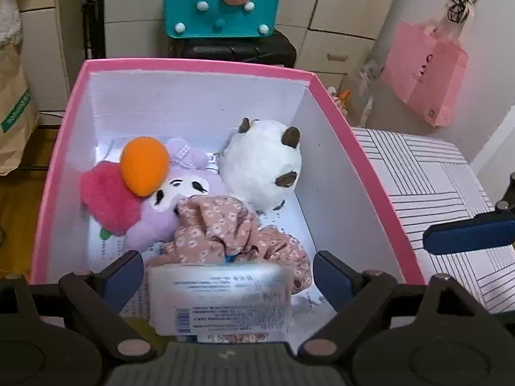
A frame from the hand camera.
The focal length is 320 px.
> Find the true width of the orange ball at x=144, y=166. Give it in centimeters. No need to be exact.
4 cm
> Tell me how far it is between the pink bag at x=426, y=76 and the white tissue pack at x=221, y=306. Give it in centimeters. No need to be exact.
100 cm
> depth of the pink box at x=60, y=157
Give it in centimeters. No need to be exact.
17 cm
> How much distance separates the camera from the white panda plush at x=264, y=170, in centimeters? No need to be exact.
26 cm
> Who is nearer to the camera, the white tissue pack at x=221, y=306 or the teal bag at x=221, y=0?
The white tissue pack
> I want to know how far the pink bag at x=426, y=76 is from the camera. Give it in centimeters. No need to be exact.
83 cm
